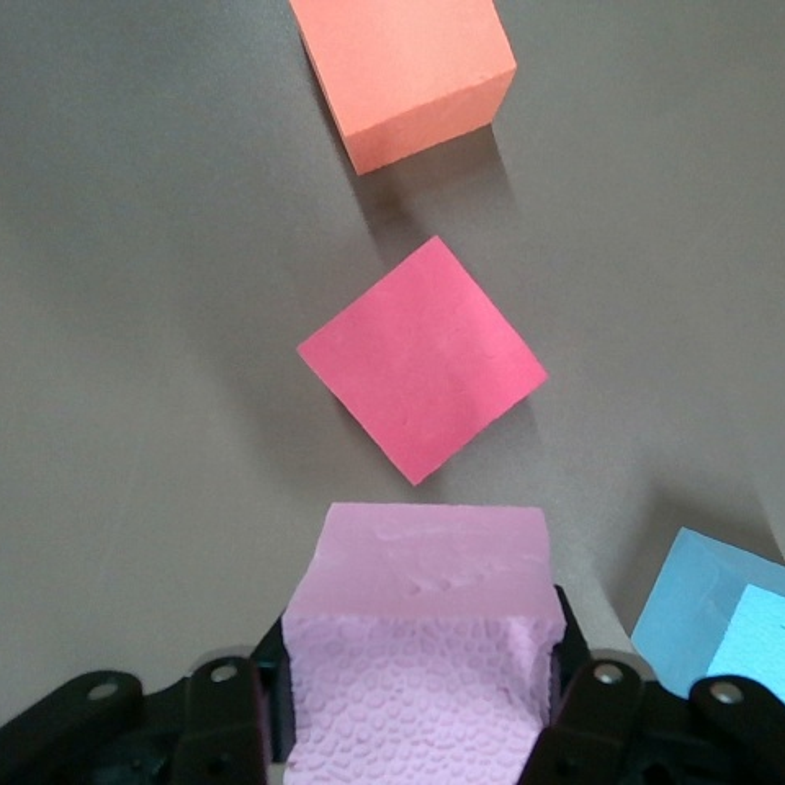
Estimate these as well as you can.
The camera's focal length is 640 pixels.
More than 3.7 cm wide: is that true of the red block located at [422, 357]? yes
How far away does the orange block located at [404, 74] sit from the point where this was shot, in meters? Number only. 0.20
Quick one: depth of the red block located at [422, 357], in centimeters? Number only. 21
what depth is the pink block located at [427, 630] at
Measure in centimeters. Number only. 12
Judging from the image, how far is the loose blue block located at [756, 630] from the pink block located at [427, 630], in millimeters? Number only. 165
